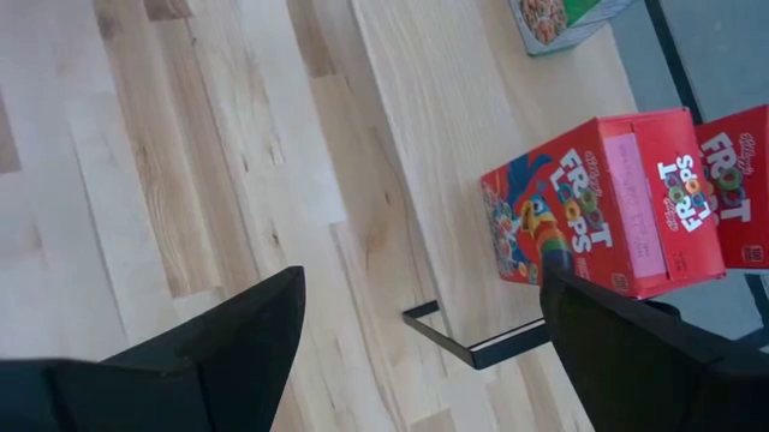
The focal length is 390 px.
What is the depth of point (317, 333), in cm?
37.7
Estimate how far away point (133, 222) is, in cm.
35.3
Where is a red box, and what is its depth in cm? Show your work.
Location: (733, 137)
Endpoints: (732, 115), (732, 267)
Size in the image = 267 - 115 = 152 px
Real size ~ 7.2 cm
Depth = focal length * real size / size in the image = 390 * 7.2 / 152 = 18.5 cm
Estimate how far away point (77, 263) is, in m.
0.340
